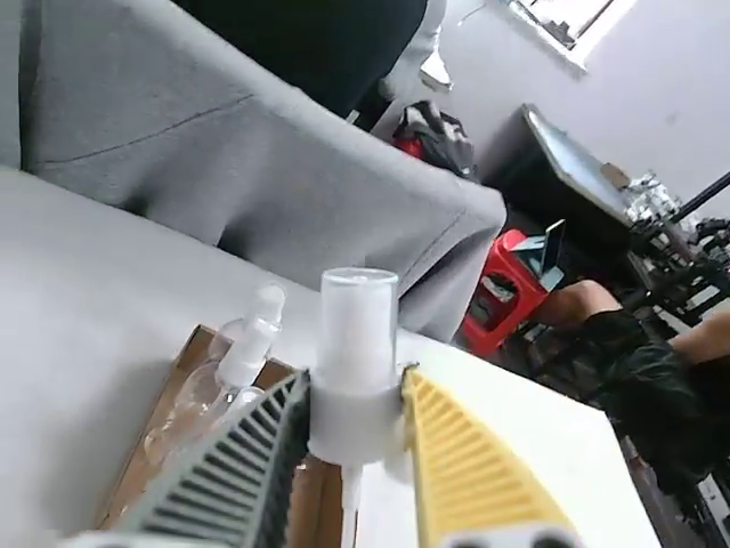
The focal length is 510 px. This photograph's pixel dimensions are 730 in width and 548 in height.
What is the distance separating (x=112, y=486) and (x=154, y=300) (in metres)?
0.18

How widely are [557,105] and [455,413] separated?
299.9 centimetres

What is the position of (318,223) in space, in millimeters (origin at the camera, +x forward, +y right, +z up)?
(522, -48, 54)

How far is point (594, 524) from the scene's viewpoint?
604mm

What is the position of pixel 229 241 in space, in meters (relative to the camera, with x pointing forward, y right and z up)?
(0.556, -0.147, 0.038)

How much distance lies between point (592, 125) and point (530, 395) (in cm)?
255.6

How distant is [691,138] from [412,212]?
3.05 metres

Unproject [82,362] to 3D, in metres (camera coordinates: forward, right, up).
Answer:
(0.399, -0.219, -0.066)

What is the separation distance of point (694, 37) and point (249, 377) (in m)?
3.07

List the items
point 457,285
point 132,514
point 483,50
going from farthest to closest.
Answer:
point 483,50 > point 457,285 > point 132,514

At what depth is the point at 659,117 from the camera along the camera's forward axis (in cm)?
281.0

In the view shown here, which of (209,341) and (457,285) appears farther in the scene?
(457,285)

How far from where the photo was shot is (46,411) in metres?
0.36

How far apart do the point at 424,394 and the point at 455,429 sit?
0.01 metres

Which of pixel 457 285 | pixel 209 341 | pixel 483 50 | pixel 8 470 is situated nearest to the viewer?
pixel 8 470

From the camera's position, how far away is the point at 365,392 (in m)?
0.12

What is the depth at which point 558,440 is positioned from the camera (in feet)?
2.23

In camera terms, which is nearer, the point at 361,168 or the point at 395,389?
the point at 395,389

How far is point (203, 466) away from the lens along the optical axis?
8.8 cm

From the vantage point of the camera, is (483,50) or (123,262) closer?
(123,262)

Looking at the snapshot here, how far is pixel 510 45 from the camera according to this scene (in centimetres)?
256.4

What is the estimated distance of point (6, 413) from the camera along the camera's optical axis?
0.34 metres

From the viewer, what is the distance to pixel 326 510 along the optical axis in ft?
1.34
